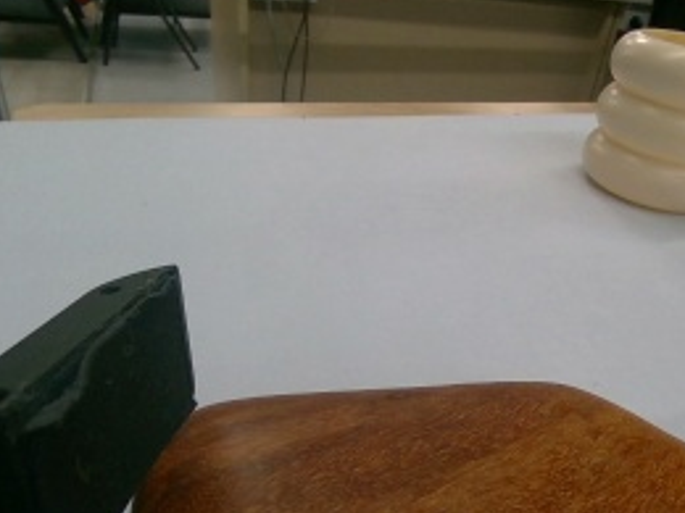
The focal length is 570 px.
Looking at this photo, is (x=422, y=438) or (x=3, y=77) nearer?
(x=422, y=438)

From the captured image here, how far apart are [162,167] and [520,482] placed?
0.298 meters

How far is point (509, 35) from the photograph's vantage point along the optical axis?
5.407ft

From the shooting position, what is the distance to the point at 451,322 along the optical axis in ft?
0.794

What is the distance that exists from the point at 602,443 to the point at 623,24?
74.58 inches

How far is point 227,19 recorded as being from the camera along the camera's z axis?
1.698 m

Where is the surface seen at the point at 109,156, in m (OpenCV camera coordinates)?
(-0.138, -0.060, 0.365)

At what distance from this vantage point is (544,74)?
68.15 inches

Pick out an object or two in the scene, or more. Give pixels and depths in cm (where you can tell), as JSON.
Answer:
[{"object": "spoon", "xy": [446, 488]}, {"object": "cup", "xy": [681, 119], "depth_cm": 32.6}]

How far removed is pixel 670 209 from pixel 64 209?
35.5cm

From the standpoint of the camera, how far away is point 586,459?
0.137 meters

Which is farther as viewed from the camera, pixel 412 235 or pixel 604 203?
pixel 604 203

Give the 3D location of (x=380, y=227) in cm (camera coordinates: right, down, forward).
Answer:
(2.2, -1.6, 31.1)

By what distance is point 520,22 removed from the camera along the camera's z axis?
163.1 centimetres

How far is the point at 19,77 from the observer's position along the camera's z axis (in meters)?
2.774

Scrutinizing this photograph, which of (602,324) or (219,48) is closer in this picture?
(602,324)

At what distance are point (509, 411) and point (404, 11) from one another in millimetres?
1593

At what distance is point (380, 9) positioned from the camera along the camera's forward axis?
1.556 metres
